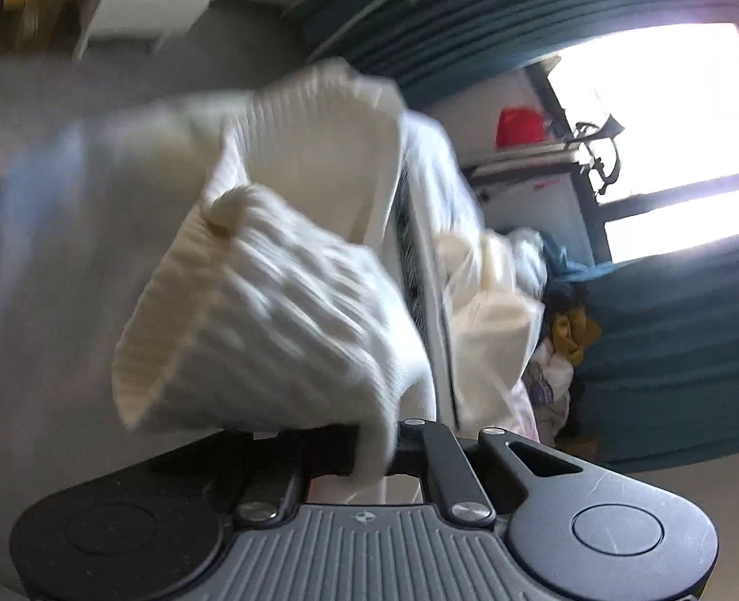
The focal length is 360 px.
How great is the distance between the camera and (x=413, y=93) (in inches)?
55.61

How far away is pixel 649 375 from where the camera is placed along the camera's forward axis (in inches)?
55.43

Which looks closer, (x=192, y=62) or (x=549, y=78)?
(x=192, y=62)

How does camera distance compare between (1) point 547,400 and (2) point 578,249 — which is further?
(2) point 578,249

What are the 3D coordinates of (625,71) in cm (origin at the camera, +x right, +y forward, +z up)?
(115.2, 107.8, 105.3)

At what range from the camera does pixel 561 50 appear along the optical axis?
1.132 metres

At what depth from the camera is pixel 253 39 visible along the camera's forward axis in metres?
1.193

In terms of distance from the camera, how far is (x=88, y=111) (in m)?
0.654

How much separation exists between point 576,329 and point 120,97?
1729 mm

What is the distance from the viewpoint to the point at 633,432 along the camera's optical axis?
1555 millimetres

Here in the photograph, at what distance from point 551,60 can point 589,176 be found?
1.830ft

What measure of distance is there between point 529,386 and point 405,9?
1.618 m

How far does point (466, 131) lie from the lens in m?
1.406

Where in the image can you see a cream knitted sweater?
[284, 311]

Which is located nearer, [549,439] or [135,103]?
[135,103]

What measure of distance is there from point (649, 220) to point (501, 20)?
3.675ft

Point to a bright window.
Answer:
(664, 126)

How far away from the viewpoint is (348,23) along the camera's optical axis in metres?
1.280

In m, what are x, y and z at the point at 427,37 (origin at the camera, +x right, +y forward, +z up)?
(0.247, 1.220, 1.111)
